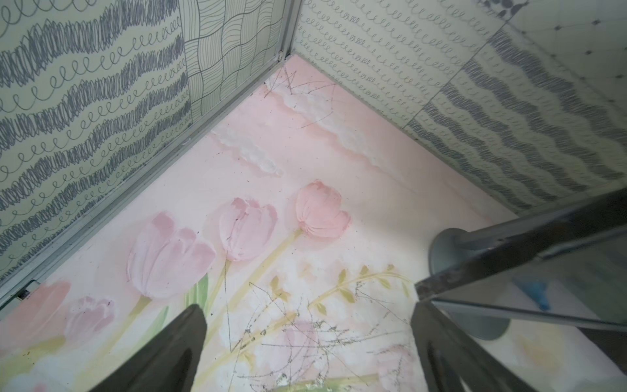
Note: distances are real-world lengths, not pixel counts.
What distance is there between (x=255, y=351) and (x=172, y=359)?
0.25 metres

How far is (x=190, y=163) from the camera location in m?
0.37

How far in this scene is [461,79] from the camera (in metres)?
0.47

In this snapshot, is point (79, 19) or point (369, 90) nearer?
point (79, 19)

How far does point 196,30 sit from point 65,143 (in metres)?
0.22

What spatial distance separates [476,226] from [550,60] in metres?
0.32

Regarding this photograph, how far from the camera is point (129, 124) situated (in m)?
0.31

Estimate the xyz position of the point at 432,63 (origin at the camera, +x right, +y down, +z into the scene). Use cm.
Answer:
(26.6, -25.9, 47.6)

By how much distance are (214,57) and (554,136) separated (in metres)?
0.70

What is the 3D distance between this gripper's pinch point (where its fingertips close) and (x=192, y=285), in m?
0.27

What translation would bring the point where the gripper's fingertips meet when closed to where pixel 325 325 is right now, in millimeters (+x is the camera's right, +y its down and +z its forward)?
(22, 134, 226)

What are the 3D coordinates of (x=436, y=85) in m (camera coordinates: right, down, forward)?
(0.290, -0.226, 0.503)

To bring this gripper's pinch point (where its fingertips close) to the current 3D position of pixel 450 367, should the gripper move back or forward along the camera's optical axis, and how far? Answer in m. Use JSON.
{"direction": "back", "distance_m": 0.017}

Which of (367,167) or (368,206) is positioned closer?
(368,206)

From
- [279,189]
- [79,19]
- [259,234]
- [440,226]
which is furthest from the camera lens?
[440,226]

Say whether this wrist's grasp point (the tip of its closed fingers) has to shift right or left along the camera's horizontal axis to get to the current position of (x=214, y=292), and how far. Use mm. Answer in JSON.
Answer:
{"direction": "left", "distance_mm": 130}

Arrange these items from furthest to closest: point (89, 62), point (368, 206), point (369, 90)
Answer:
point (369, 90) > point (368, 206) > point (89, 62)

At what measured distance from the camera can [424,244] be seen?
44.7 cm

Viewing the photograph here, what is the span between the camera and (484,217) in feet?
1.76

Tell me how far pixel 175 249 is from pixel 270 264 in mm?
135

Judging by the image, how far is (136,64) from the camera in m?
0.27

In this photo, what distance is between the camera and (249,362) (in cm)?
27.8

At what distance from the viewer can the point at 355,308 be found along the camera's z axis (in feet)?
1.13

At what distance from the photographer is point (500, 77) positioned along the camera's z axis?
0.44 m

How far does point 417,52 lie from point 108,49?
529 mm

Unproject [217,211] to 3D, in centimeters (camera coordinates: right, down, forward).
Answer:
(-14.6, 3.0, 34.8)

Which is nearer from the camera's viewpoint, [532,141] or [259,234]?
[259,234]
